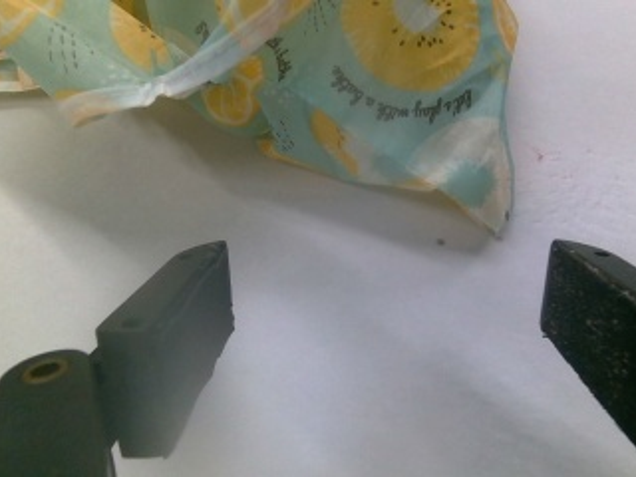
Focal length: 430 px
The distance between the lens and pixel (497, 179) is 14 cm.
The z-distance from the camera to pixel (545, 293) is 9 cm.
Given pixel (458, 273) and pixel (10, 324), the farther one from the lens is pixel (10, 324).
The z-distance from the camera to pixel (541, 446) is 11 cm.
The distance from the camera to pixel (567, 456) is 11 cm.
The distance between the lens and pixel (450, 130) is 14 cm.
